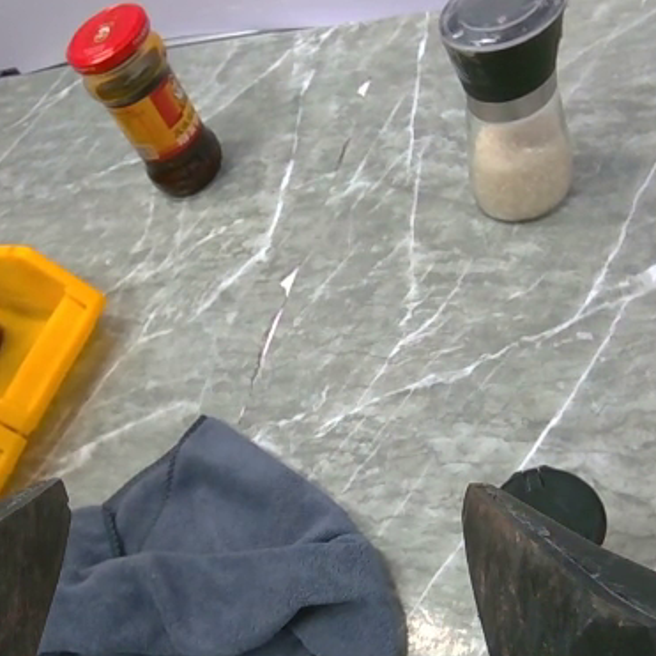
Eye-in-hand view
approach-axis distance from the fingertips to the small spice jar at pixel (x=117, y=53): 41.4 centimeters
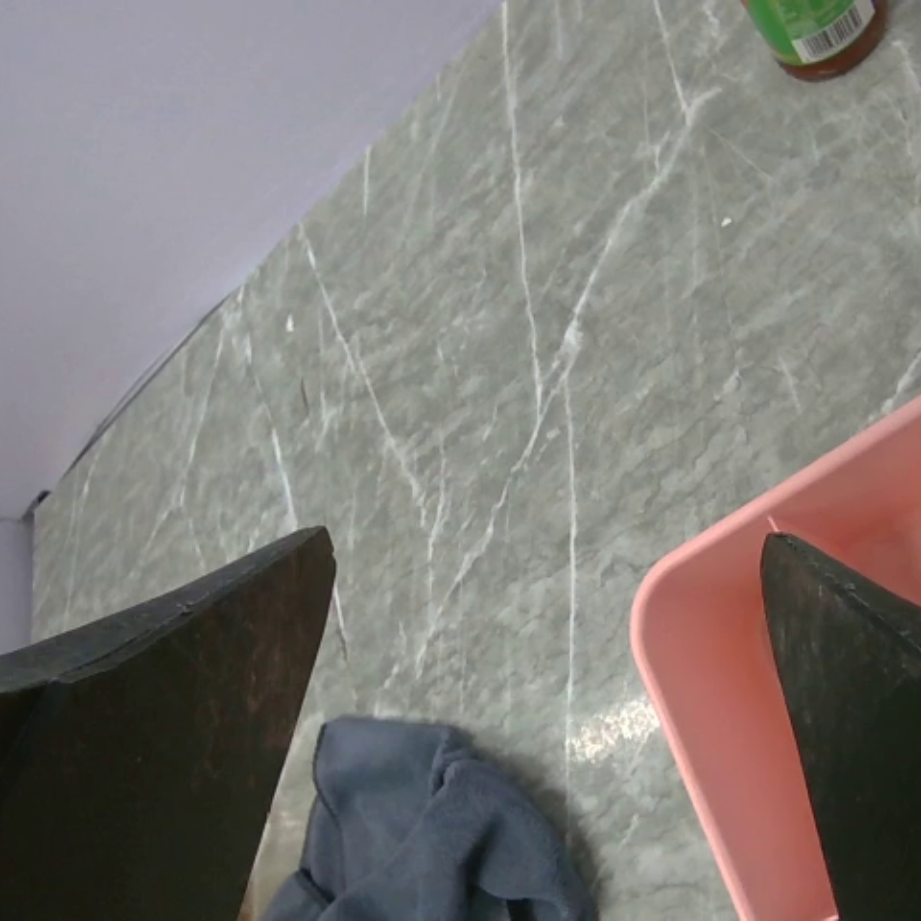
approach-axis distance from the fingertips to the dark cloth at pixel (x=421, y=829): 1.3 centimeters
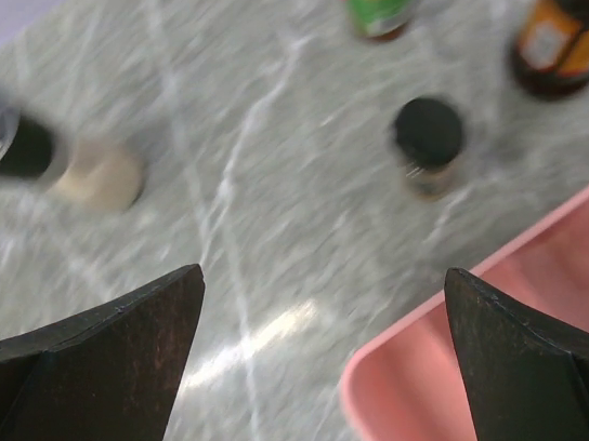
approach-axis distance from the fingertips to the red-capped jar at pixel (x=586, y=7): 14.5 centimeters
